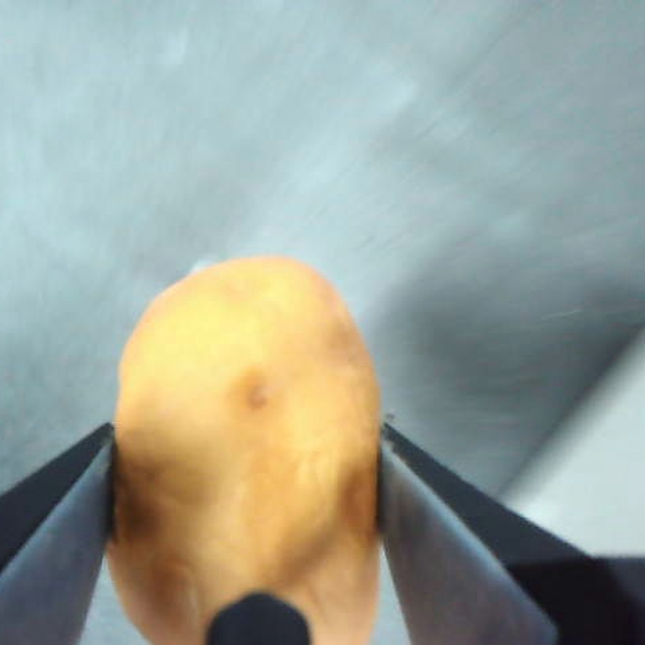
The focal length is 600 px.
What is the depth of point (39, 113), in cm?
34.7
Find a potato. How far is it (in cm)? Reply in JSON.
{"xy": [247, 415], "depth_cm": 10.2}
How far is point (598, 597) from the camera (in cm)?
6.1
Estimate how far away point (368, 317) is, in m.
0.315
